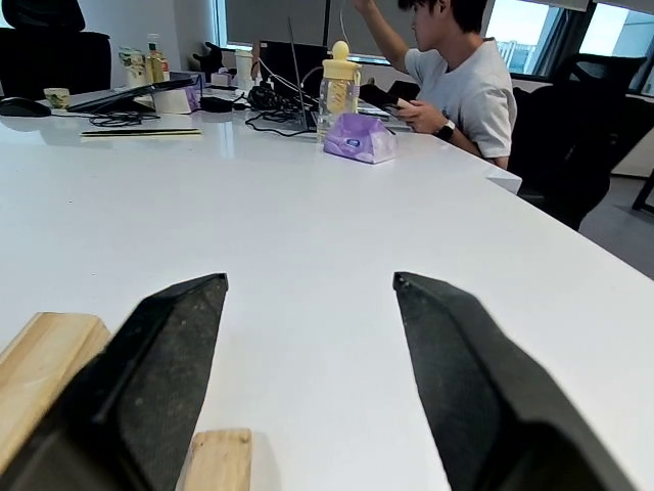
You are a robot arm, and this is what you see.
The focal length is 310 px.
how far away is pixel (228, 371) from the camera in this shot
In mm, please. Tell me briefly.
In this image, the depth of pixel (228, 371) is roughly 156 millimetres.
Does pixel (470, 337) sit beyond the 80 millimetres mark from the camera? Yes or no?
No
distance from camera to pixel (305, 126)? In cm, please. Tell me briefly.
The depth of pixel (305, 126) is 73.8 centimetres.
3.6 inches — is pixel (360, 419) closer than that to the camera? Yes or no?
No
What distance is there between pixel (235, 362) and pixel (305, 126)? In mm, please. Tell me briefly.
The 3D distance between pixel (235, 362) and pixel (305, 126) comes to 689 millimetres.
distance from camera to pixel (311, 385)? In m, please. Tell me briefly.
Pixel (311, 385) has a depth from the camera of 0.155 metres.
